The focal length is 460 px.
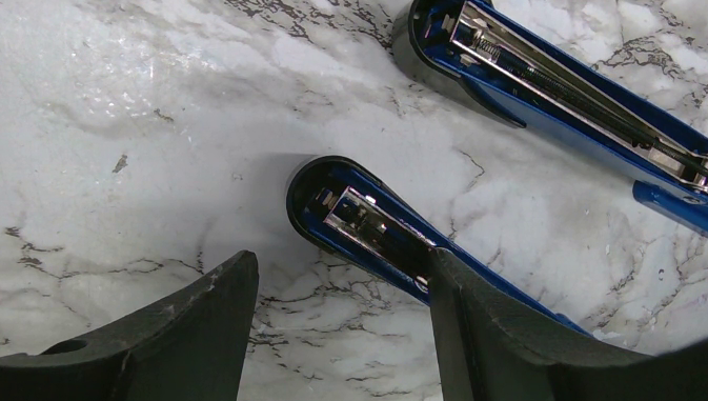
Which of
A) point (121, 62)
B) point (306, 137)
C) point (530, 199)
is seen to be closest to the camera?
point (121, 62)

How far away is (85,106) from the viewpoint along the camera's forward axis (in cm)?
13.5

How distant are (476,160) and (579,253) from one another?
71 millimetres

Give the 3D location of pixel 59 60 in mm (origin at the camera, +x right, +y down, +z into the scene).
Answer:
(-84, -40, 131)

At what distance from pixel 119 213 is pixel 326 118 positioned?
73 millimetres

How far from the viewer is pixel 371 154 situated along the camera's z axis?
0.16 m

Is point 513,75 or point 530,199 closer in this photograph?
point 513,75

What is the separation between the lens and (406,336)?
0.599 feet

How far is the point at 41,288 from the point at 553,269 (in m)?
0.19

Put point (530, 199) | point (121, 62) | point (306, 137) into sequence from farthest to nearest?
1. point (530, 199)
2. point (306, 137)
3. point (121, 62)

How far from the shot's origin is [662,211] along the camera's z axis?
208mm

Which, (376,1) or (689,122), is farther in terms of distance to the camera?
(689,122)

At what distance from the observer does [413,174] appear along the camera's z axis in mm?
170

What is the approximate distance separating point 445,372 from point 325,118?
0.09m

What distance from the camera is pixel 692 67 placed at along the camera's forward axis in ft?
0.66

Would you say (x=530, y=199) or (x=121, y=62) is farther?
(x=530, y=199)

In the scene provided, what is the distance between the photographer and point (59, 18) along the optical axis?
12.9 centimetres

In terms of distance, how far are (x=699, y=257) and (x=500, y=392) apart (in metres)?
0.21

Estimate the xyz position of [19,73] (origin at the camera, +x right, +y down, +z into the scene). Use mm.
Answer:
(-93, -36, 129)

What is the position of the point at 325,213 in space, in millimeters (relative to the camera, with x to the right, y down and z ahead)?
(-8, 4, 133)

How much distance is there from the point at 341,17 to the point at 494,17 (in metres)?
0.05

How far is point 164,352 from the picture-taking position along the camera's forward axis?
7.8cm

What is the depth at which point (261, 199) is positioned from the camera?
6.11 inches
